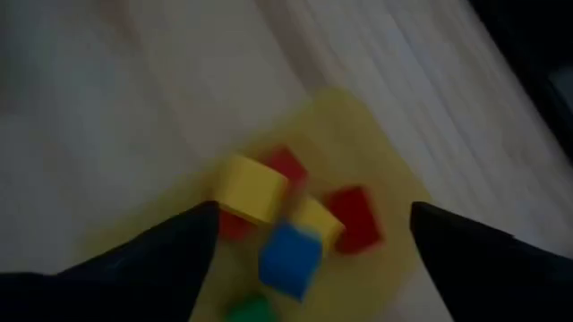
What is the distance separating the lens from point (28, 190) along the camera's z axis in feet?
0.603

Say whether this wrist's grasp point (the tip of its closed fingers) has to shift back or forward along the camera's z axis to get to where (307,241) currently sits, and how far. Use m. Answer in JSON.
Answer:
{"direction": "forward", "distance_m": 0.076}

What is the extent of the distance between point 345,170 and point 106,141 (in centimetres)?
18.7

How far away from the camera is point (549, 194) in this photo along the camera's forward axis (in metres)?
0.329

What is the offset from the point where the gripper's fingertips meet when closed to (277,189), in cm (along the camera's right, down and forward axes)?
(-1.7, -0.3, 6.4)

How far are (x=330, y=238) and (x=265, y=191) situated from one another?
7.1 centimetres

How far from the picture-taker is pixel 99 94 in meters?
0.210

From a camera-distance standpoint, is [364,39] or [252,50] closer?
[252,50]

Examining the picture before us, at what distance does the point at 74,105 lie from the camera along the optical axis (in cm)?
20.3

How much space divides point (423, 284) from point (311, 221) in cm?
13.2

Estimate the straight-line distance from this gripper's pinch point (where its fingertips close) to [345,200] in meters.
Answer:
0.113

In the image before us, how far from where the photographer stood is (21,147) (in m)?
0.188

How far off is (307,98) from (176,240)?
20.7 centimetres

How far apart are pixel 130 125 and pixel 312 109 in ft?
0.481

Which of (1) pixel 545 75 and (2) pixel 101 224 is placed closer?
(2) pixel 101 224

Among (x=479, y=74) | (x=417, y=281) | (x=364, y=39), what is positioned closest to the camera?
(x=417, y=281)

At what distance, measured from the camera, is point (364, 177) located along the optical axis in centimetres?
26.0

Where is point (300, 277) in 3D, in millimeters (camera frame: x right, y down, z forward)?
(7, 68, 171)

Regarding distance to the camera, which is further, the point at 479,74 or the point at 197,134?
the point at 479,74

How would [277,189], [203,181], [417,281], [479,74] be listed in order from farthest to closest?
[479,74]
[417,281]
[203,181]
[277,189]

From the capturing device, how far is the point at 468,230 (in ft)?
0.257

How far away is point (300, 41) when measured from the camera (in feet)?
0.902

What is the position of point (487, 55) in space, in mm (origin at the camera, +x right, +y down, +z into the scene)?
(245, -132, 355)

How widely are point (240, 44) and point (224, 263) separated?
0.599ft

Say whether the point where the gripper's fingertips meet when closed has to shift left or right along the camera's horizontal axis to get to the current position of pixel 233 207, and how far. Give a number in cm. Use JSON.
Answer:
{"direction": "left", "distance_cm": 4.2}

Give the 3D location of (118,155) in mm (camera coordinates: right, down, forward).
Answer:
(-120, -5, 204)

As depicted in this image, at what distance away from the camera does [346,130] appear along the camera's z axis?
26.7 cm
